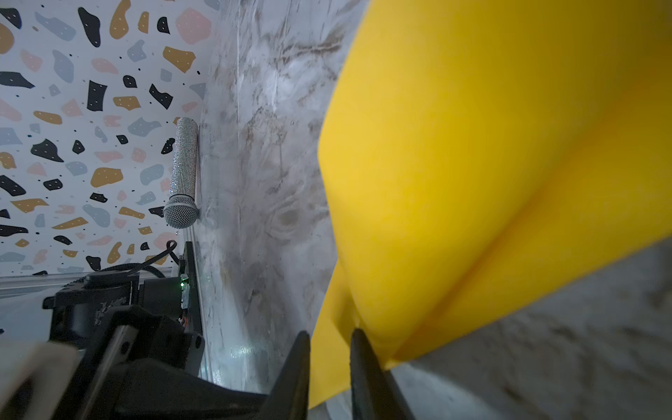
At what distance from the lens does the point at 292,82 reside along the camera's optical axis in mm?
165

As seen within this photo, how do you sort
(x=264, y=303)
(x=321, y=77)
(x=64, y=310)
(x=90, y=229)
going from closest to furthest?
(x=321, y=77)
(x=264, y=303)
(x=64, y=310)
(x=90, y=229)

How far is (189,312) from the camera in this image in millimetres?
354

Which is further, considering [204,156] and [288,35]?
[204,156]

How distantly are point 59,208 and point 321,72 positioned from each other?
2.277 feet

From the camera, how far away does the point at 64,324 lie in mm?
275

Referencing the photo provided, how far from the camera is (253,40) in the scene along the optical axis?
0.243 meters

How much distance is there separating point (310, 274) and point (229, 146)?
0.222 m

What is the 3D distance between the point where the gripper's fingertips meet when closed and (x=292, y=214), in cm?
7.6

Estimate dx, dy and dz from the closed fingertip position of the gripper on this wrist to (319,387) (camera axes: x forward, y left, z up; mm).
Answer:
(20, 5, -31)

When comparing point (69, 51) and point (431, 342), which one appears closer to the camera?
point (431, 342)

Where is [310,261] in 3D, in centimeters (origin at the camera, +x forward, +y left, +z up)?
(13.0, 1.2, -2.8)

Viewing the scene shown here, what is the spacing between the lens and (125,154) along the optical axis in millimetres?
514

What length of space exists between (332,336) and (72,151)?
65.6cm

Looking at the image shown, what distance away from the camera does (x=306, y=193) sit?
0.456ft

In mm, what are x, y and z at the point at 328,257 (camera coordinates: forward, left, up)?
(118, 2, -23)

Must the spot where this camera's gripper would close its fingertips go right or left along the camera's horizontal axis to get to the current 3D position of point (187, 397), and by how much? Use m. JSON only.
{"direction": "left", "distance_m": 0.067}

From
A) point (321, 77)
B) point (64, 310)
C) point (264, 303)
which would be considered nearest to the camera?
point (321, 77)

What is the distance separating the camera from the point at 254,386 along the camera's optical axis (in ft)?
0.575

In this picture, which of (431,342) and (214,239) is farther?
(214,239)

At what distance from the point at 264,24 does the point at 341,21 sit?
13.3 cm

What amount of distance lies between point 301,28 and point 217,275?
25.4 cm

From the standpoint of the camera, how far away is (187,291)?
367mm

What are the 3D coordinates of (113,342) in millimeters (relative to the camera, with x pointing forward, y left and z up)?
(125, 116, -67)

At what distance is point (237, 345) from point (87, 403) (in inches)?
4.38

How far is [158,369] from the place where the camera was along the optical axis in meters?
0.114

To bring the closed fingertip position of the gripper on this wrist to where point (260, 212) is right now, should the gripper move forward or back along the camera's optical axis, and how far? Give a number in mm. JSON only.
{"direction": "forward", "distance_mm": 97}
